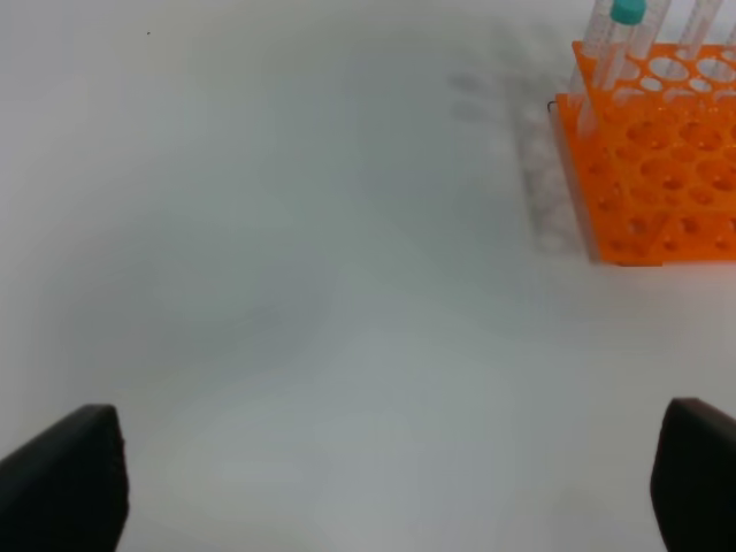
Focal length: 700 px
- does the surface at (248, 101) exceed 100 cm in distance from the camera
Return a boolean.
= False
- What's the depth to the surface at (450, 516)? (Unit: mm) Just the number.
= 359
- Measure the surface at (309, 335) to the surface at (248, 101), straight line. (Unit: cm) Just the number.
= 23.5
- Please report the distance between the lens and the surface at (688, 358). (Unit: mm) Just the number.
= 418
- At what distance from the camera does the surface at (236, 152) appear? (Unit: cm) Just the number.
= 53.2
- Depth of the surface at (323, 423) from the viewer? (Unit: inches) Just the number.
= 15.4
